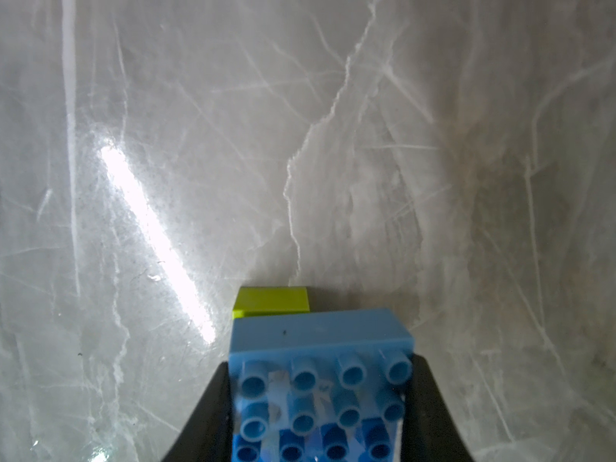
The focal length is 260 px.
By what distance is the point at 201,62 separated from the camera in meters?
0.096

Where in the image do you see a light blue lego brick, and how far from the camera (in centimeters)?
[322, 336], 8.9 centimeters

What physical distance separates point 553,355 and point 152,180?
0.711 ft

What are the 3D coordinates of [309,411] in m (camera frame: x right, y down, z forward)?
(0.000, 0.053, 0.083)

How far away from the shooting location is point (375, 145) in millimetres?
111

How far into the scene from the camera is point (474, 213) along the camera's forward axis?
123mm

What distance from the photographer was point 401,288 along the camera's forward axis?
12.9cm

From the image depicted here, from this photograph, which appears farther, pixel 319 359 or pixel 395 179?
pixel 395 179

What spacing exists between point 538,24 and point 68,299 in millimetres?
226

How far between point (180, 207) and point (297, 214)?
2.01 inches

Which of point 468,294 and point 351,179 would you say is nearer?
point 351,179

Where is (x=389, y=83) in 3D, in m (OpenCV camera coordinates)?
(0.032, -0.054, 0.105)

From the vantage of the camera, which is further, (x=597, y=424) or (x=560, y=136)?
(x=597, y=424)

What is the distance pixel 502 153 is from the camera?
117mm

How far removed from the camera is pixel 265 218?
11.4cm

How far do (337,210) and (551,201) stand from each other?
97 millimetres

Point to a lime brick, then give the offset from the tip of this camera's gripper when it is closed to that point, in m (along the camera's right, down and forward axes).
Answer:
(271, 302), offset (-0.010, -0.022, 0.015)

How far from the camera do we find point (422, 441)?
0.063 meters

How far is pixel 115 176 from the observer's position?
0.103 m
